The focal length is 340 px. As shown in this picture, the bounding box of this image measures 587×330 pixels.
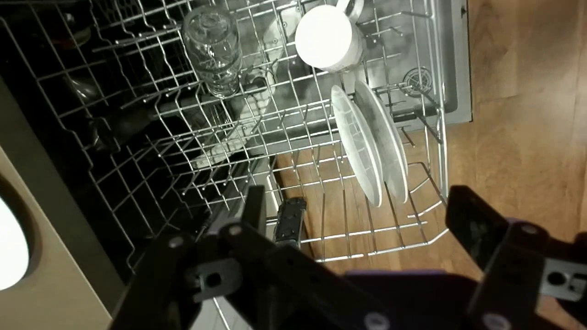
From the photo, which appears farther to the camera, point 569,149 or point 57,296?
point 569,149

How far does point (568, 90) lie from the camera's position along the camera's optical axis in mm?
1046

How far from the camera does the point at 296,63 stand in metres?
0.573

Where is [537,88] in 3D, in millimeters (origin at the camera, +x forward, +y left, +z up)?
(1056, -758, 244)

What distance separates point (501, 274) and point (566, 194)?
1.430 metres

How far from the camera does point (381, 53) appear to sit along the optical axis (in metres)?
0.536

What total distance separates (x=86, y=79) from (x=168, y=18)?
176 mm

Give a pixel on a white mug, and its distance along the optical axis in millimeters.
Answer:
[325, 39], 449 millimeters

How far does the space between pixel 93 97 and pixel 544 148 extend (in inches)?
51.56

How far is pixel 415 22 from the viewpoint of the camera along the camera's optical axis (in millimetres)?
507

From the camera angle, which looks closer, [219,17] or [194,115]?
[219,17]

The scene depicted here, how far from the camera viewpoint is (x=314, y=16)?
441mm

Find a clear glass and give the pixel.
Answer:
(212, 51)

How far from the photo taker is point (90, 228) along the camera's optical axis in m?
0.410

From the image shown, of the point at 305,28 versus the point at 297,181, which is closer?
the point at 305,28

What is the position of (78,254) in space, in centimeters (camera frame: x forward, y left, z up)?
(38.9, 25.2, -10.3)

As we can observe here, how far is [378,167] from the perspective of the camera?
0.460 meters

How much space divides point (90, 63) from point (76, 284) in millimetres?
373

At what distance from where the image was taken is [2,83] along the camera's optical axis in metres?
0.338
